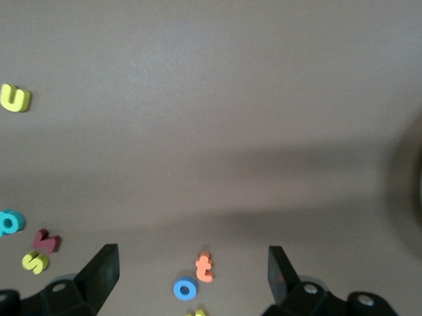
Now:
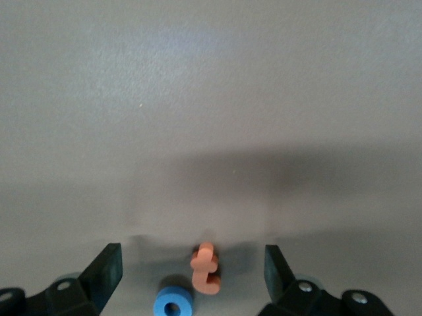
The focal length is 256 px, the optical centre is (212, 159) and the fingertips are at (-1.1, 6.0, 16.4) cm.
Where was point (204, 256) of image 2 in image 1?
[204, 260]
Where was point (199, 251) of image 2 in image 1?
[200, 257]
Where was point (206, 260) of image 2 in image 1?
[205, 262]
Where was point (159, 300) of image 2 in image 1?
[176, 284]
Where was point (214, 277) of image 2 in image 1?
[209, 272]
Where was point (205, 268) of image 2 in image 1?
[204, 267]
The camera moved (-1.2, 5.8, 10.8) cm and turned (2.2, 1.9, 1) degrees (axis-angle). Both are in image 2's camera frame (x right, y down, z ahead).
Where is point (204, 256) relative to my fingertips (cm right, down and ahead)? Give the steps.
In image 1: (204, 260)
Lens distortion: small
Corrected for the turn = (204, 260) rotated by (-2.2, -1.9, -1) degrees = (197, 272)
Disparity in y = 272 - 256 = 16 px
Pixels from centre = 272 - 159 = 113 px
Depth = (focal length * move down - pixels from centre * move ahead) / disparity = (256 * 5.8 - 113 * 10.8) / 16 = (1484.8 - 1220.4) / 16 = 264.4 / 16 = 16.5 cm
Right of the camera = (x - centre x) * depth / focal length = (204 - 212) * 16.5 / 256 = -0.5 cm
Down from the camera = (y - centre y) * depth / focal length = (256 - 159) * 16.5 / 256 = 6.3 cm
From the fingertips = (right, down, depth) - fingertips = (-0.5, 6.3, 16.5) - (-1.1, 6.0, 16.4) = (0.6, 0.3, 0.1) cm
Is that point where the fingertips would close? yes
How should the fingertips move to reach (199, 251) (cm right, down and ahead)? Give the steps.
In image 1: (200, 257)
Lens distortion: small
Corrected for the turn = (200, 257) rotated by (-2.2, -1.9, -1) degrees = (193, 269)
Disparity in y = 269 - 251 = 18 px
Pixels from centre = 269 - 159 = 110 px
Depth = (focal length * move down - pixels from centre * move ahead) / disparity = (256 * 5.8 - 110 * 10.8) / 18 = (1484.8 - 1188) / 18 = 296.8 / 18 = 16.5 cm
Right of the camera = (x - centre x) * depth / focal length = (199 - 212) * 16.5 / 256 = -0.8 cm
Down from the camera = (y - centre y) * depth / focal length = (251 - 159) * 16.5 / 256 = 5.9 cm
From the fingertips = (right, down, depth) - fingertips = (-0.8, 5.9, 16.5) - (-1.1, 6.0, 16.4) = (0.3, -0.1, 0.1) cm
Is that point where the fingertips would close? yes
